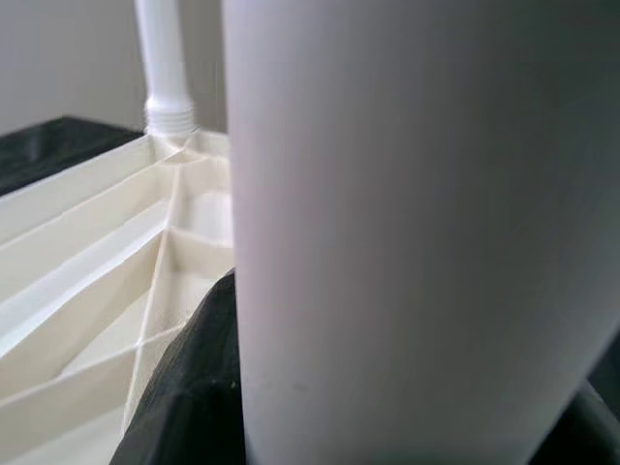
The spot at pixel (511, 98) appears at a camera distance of 4.1 cm.
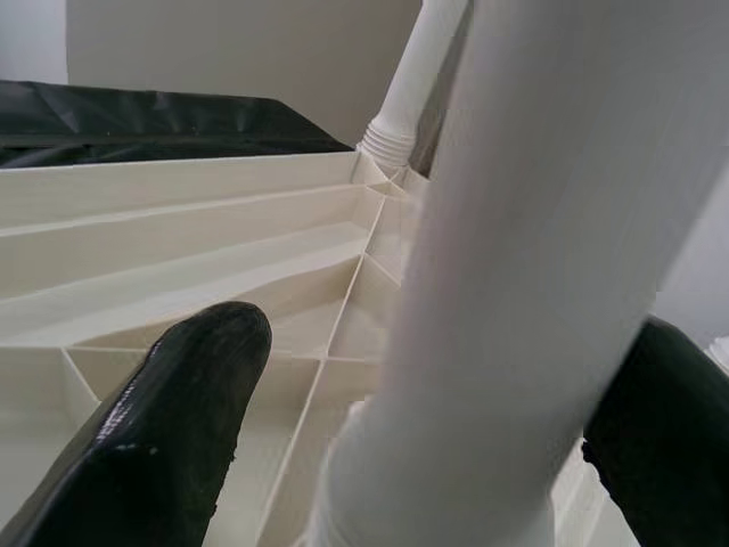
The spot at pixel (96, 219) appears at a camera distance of 24.7 cm.
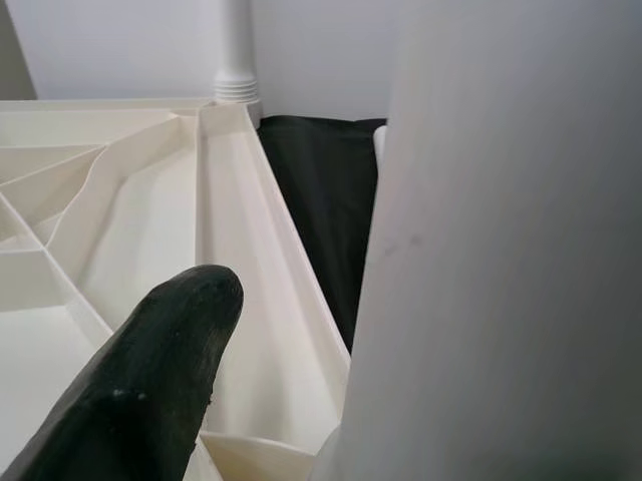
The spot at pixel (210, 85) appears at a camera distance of 52.6 cm.
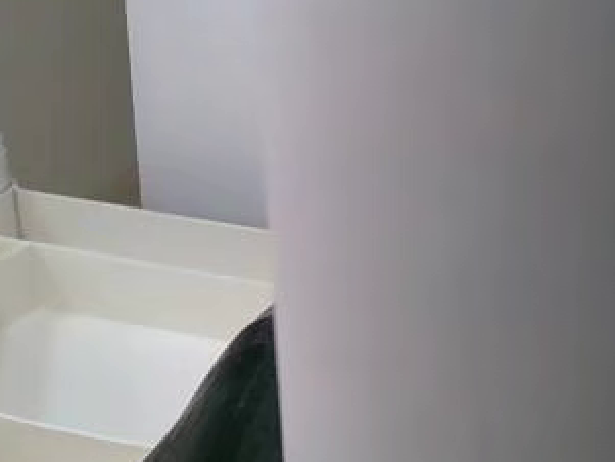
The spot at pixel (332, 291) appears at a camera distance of 5.7 cm.
